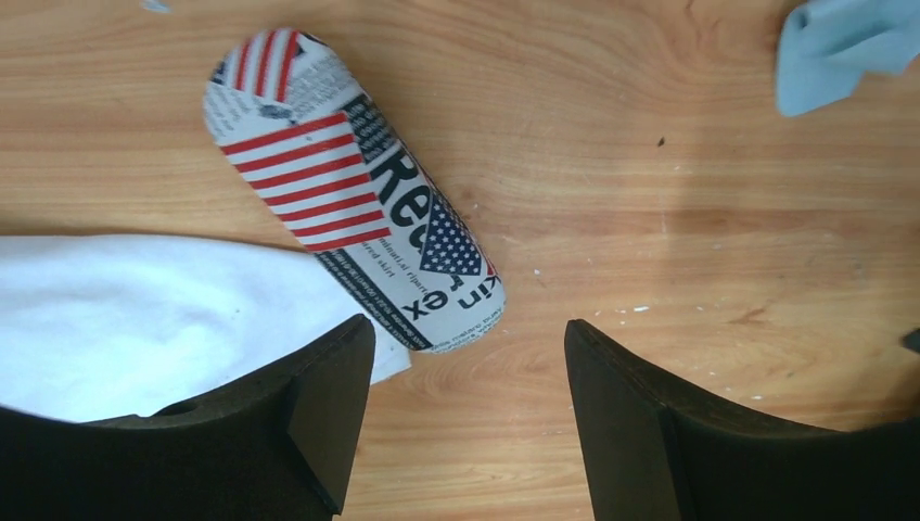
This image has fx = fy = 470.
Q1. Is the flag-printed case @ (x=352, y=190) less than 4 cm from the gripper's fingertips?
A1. no

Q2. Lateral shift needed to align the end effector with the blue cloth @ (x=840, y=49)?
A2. right: 17.2 cm

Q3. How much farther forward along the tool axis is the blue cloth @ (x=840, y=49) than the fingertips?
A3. 13.8 cm

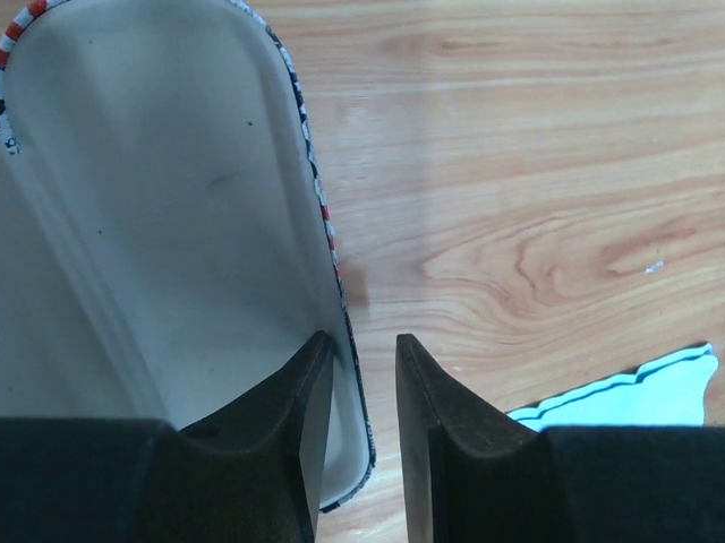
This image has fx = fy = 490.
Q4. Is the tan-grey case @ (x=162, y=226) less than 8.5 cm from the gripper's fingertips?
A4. yes

